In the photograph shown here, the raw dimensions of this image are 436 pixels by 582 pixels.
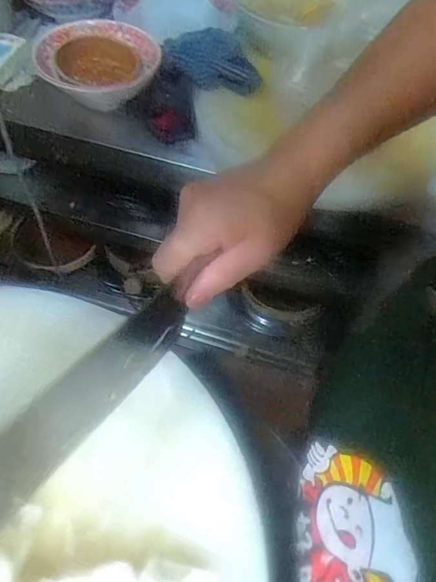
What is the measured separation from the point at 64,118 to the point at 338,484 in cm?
58.3

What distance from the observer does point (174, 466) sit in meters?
0.339

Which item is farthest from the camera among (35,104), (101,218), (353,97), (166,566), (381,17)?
(101,218)

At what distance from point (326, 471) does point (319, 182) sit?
182 mm

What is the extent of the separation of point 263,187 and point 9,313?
0.241m

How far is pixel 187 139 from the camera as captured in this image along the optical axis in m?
0.638

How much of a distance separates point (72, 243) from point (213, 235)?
0.866 meters

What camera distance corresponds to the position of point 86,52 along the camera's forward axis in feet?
2.180

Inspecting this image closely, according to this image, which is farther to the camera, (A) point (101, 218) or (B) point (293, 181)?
(A) point (101, 218)

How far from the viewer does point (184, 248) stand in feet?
0.868

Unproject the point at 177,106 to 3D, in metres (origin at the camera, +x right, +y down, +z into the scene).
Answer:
(-0.056, -0.257, 0.642)

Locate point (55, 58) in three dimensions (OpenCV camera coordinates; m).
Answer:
(-0.226, -0.323, 0.639)

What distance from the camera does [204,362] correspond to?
38.7 cm

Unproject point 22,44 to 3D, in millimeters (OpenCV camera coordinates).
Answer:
(-295, -371, 695)

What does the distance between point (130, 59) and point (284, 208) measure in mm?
512

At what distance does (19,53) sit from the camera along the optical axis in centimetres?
69.1

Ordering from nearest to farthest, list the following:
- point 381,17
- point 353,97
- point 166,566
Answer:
1. point 166,566
2. point 353,97
3. point 381,17

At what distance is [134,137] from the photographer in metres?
0.634

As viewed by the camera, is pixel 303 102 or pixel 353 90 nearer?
pixel 353 90

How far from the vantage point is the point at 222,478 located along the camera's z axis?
0.340m

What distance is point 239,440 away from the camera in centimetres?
35.9

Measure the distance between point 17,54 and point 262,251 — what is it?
0.621 meters

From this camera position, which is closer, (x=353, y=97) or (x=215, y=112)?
(x=353, y=97)
